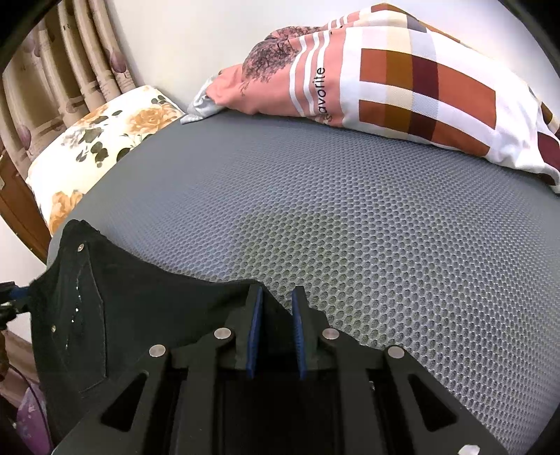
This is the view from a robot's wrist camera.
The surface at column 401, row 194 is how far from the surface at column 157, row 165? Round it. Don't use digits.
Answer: Thirty-eight centimetres.
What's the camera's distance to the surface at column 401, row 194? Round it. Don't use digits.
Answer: Sixteen centimetres.
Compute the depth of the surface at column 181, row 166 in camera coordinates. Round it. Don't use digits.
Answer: Thirty centimetres.
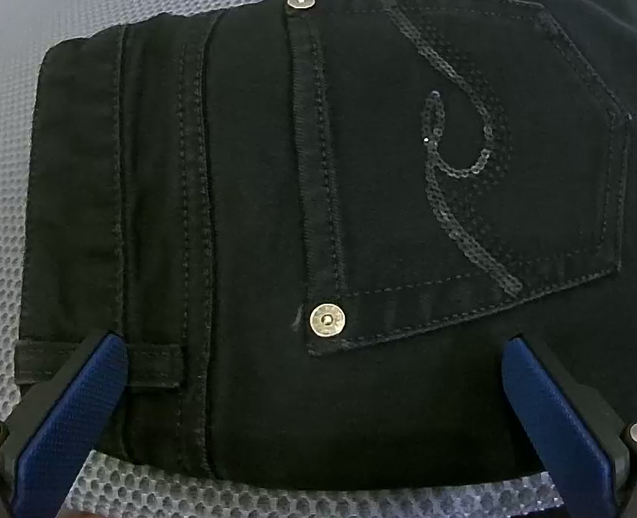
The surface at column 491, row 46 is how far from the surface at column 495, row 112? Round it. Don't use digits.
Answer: Three centimetres.
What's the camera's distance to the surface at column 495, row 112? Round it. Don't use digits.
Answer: Fourteen centimetres.
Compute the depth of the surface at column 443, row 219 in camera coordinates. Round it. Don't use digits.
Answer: Fourteen centimetres.
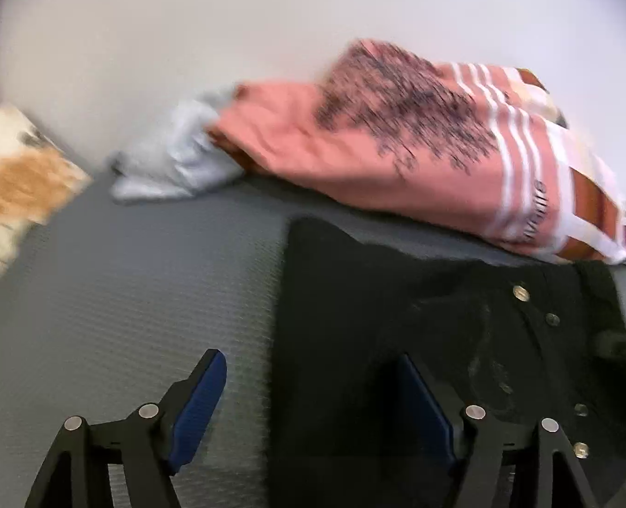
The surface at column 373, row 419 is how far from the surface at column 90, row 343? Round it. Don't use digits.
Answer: Eighteen centimetres.
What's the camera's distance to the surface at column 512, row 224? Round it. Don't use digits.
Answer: Twenty-two centimetres.
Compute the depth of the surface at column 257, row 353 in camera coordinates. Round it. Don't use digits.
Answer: Fifteen centimetres.
